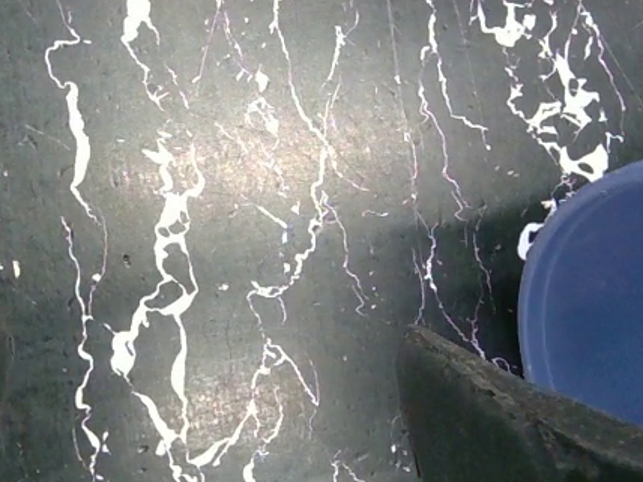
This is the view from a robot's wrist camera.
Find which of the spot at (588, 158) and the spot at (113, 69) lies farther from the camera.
the spot at (588, 158)
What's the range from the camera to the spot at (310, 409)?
approximately 12.7 inches
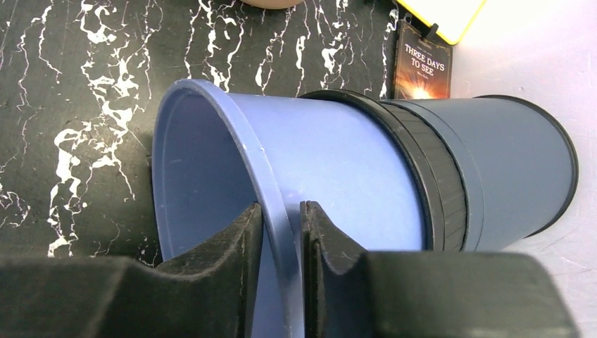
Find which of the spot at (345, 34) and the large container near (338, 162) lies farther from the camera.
the spot at (345, 34)
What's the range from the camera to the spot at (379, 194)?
approximately 6.9 inches
